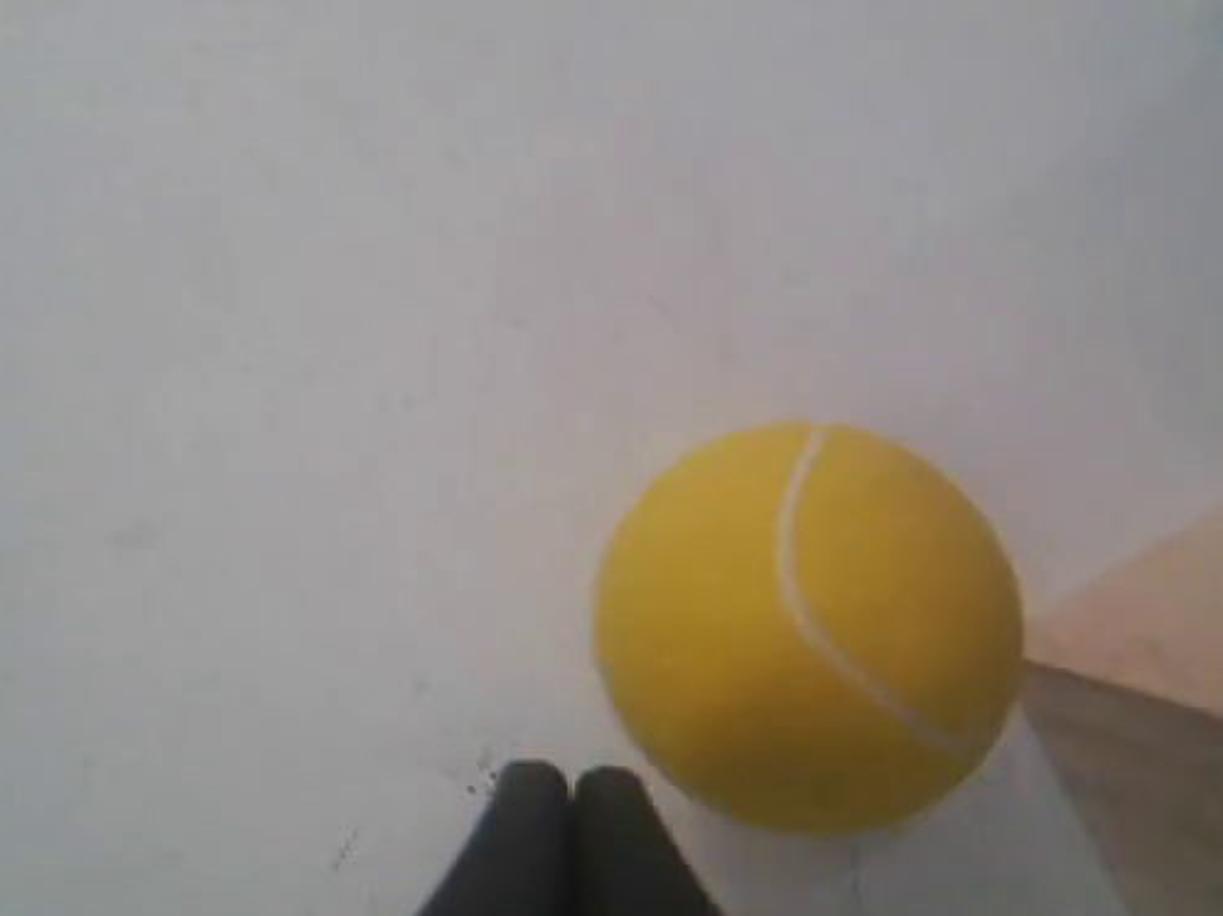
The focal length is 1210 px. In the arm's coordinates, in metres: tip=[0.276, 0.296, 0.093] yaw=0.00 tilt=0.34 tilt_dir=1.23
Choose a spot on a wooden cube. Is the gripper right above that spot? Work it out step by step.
Wooden cube: at (1214, 737)
Where the gripper would land: (504, 722)
Offset right in the picture ≈ 0.082 m
Offset up in the picture ≈ 0.008 m
Picture right, in the arm's axes = (cos(yaw), sin(yaw)) = (cos(0.00), sin(0.00)) = (1.000, 0.000)
Picture up, in the arm's axes = (-sin(yaw), cos(yaw)) = (0.000, 1.000)
Move = offset right × picture right + offset up × picture up = 0.082 × (1.000, 0.000) + 0.008 × (0.000, 1.000) = (0.082, 0.008) m
Goal = tip + move = (0.276, 0.296) + (0.082, 0.008) = (0.358, 0.304) m
Distance to move = √(0.082² + 0.008²) = 0.082 m
Lined up (within 0.02 m)? 0.082 ≥ 0.02, so no
